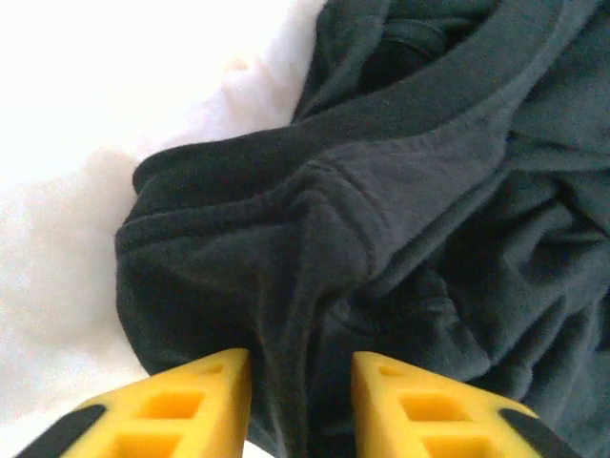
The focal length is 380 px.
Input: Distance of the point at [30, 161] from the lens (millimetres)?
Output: 98 millimeters
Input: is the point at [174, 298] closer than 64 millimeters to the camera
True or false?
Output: false
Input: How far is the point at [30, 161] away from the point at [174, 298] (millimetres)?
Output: 54 millimeters
